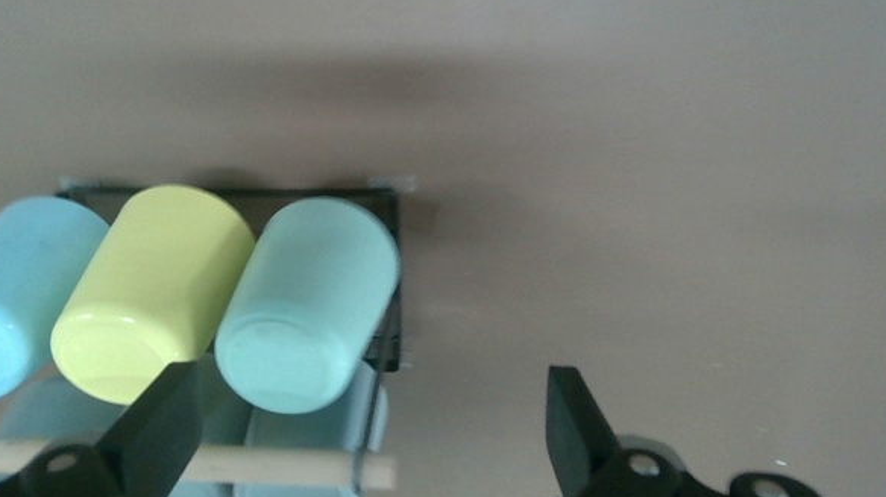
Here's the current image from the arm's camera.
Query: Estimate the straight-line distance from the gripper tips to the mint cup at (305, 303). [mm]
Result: It measures 86 millimeters.
